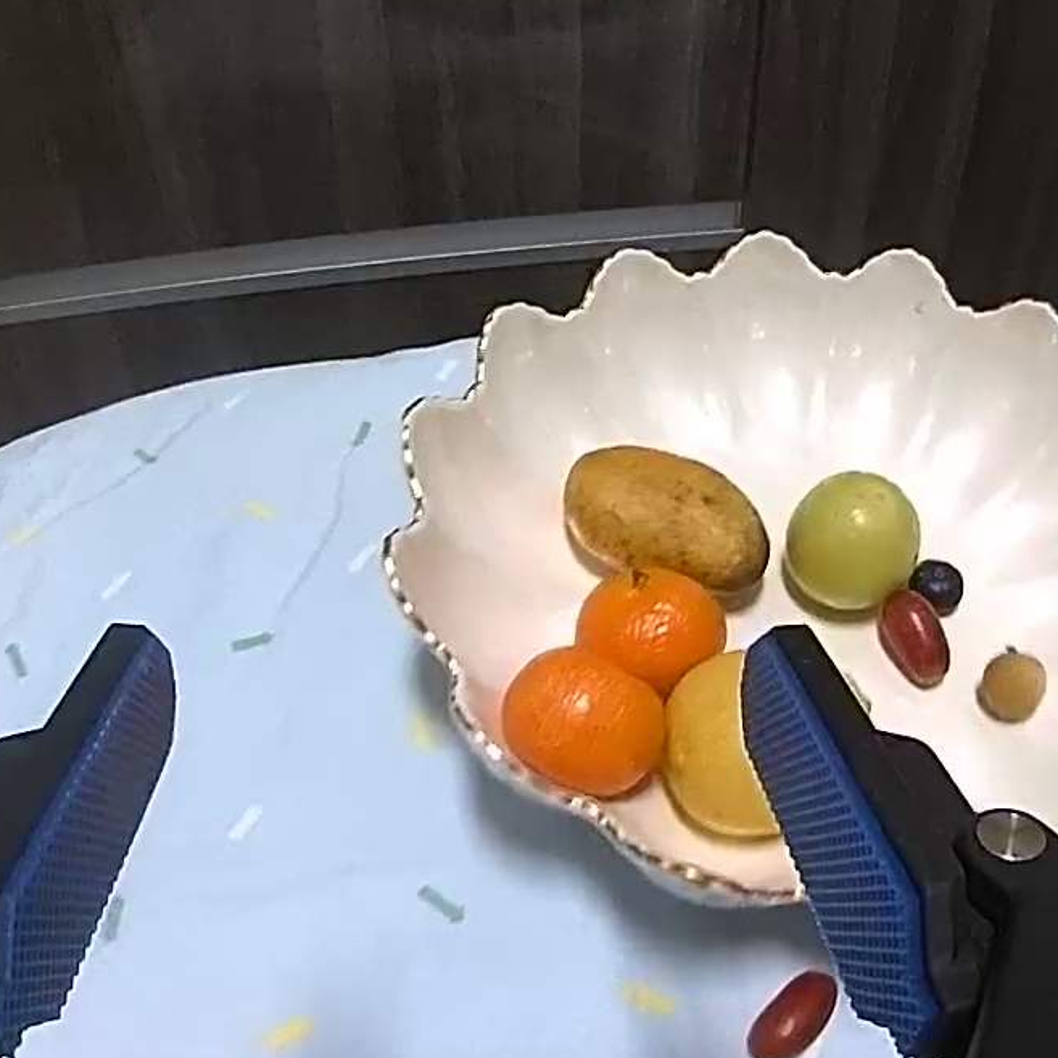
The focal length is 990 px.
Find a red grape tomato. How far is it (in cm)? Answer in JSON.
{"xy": [793, 1013], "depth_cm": 21.2}
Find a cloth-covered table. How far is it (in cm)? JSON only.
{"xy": [148, 578], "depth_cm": 35.9}
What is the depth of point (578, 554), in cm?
35.0
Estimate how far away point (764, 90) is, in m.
0.60
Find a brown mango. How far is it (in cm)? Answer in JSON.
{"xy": [664, 514], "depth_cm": 32.2}
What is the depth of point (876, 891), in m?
0.07
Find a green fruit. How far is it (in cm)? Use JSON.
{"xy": [852, 538], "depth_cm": 30.4}
